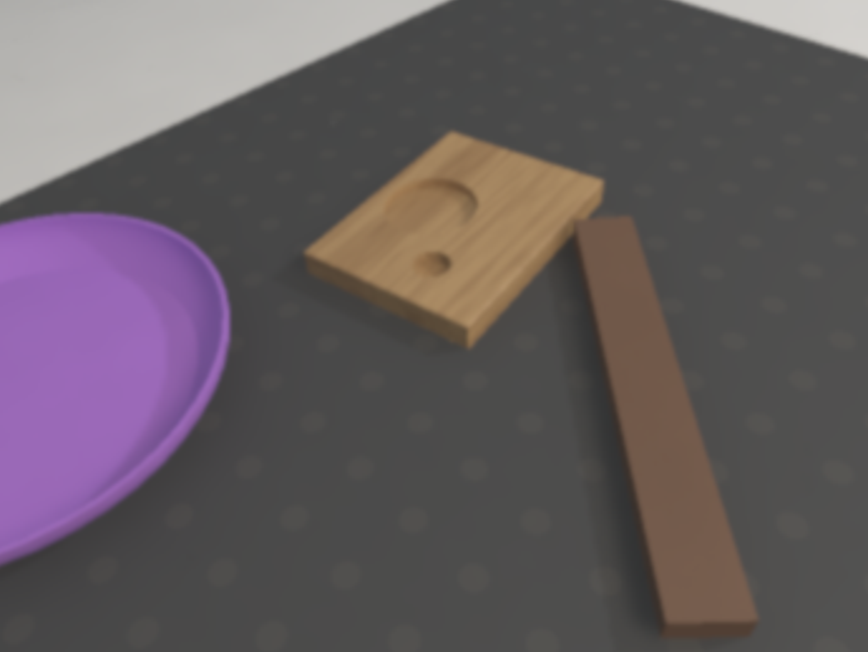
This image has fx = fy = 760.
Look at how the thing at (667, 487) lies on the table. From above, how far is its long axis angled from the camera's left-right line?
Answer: 89°
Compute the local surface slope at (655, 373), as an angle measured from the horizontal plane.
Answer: 0°
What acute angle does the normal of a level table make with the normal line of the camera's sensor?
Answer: 45°
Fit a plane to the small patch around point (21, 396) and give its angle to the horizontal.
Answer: 0°
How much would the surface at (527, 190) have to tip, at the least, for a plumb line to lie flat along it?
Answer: 90°
